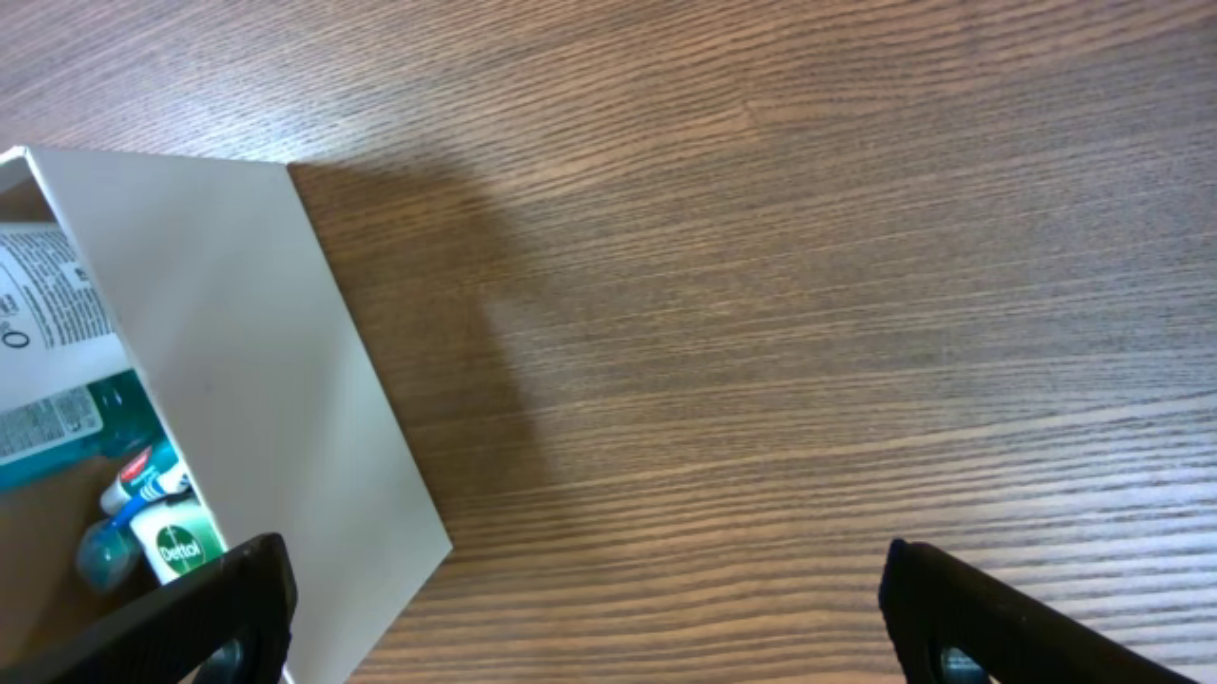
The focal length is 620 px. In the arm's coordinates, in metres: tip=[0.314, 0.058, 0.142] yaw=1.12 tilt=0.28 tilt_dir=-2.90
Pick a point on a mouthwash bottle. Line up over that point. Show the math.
Mouthwash bottle: pixel (90, 420)
Going straight down, the gripper lands at: (675, 347)
Gap right in the image ≈ -0.236 m
Gap up in the image ≈ -0.032 m
Image right, in the arm's axes = (cos(yaw), sin(yaw)) = (cos(1.12), sin(1.12)) = (0.436, 0.900)
Image up, in the arm's axes = (-sin(yaw), cos(yaw)) = (-0.900, 0.436)
Move = gap right · image right + gap up · image up = -0.236 · (0.436, 0.900) + (-0.032) · (-0.900, 0.436) = (-0.074, -0.226) m
Goal = tip + move = (0.314, 0.058) + (-0.074, -0.226) = (0.240, -0.168) m
Distance to move = √((-0.074)² + (-0.226)²) = 0.238 m
Lined up before the move (within 0.02 m)? 0.238 ≥ 0.02, so no
